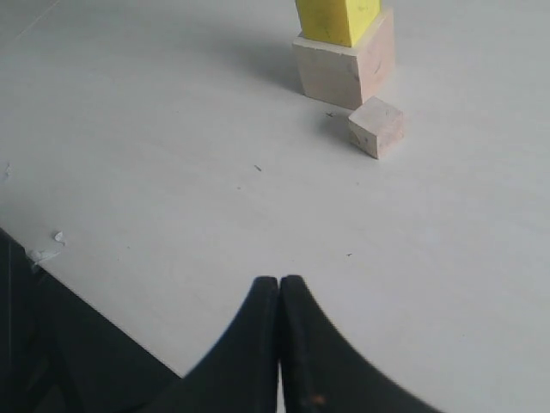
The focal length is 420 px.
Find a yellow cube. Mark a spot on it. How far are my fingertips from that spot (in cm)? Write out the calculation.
Where the fingertips would meet: pixel (279, 309), depth ≈ 12.0 cm
Yellow cube: pixel (337, 21), depth ≈ 41.6 cm
Ahead = object depth - fingertip depth = 41.6 - 12.0 = 29.6 cm
Right of the fingertips ≈ 6.1 cm
Down from the fingertips ≈ -19.8 cm
Total distance = √(ahead² + right² + down²) = √(29.6² + 6.1² + (-19.8)²) = 36.1 cm
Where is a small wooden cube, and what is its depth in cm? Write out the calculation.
Location: (376, 122)
Edge pixels: (356, 145), (396, 108)
Size in the image = √((396 - 356)² + (145 - 108)²) = 54 px
Physical size ≈ 5.5 cm
Distance = focal length × physical size / size in the image = 420 × 5.5 / 54 = 42.8 cm
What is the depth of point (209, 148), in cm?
52.1
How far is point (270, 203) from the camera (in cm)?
45.1
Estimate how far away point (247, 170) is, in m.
0.484
